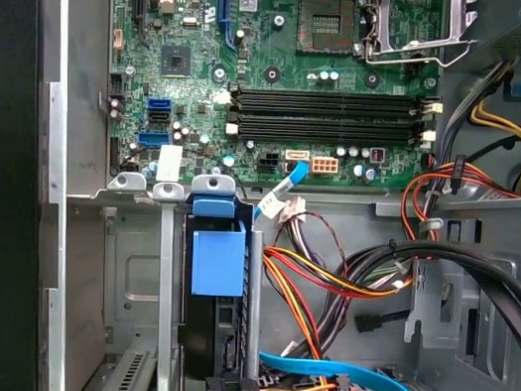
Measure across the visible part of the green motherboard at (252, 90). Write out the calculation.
Real size: about 23.9 cm
Endpoints: (109, 87), (433, 96)
Size in the image = sqrt((433 - 109)^2 + (96 - 87)^2) = 324 px
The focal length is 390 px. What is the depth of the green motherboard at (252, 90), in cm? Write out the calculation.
Depth = focal length * real size / size in the image = 390 * 23.9 / 324 = 28.8 cm
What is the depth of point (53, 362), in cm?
15.0
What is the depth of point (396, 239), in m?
0.309
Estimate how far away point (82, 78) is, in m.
0.237
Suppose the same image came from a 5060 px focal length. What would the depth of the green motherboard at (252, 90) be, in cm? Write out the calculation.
Depth = focal length * real size / size in the image = 5060 * 23.9 / 324 = 373.3 cm
